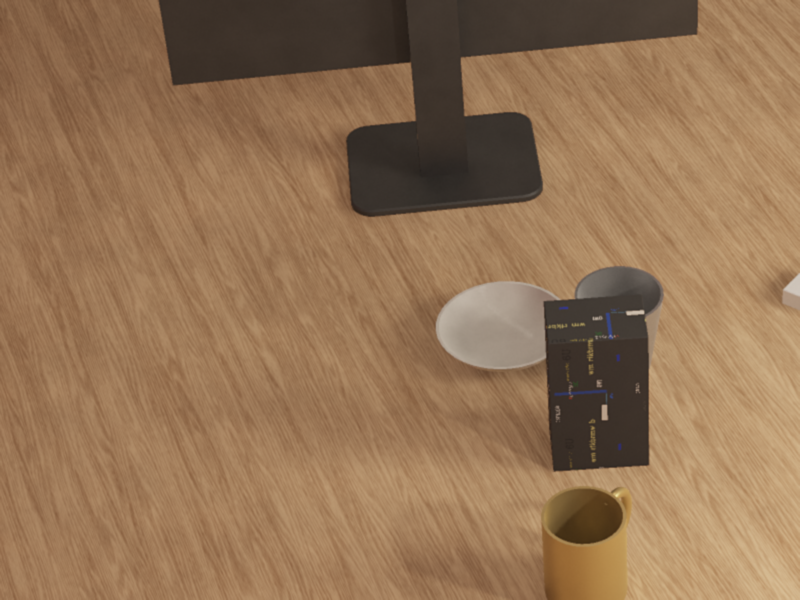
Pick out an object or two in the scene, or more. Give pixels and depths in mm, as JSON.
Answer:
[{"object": "monitor", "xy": [434, 47], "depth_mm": 2491}, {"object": "mug", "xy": [586, 526], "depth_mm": 2106}]

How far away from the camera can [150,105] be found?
109.22 inches

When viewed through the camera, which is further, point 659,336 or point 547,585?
point 659,336

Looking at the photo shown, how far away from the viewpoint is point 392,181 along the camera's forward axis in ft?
8.53

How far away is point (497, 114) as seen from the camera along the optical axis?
2688 millimetres

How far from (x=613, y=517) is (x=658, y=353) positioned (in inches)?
12.49

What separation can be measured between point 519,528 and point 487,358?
246 mm

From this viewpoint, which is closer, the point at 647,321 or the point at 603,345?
the point at 603,345

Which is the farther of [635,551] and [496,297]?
[496,297]

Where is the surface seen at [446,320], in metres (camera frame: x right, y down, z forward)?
(0.049, 0.022, 2.385)

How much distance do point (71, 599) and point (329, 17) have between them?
2.379 feet

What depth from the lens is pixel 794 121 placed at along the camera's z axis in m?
2.65

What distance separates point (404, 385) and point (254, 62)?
1.405 feet

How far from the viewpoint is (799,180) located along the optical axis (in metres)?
2.56

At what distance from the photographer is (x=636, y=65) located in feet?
9.06

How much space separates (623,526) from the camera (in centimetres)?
203.4

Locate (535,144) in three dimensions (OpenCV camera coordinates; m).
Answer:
(0.158, -0.181, 2.638)

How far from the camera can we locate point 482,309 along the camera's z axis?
7.911 ft
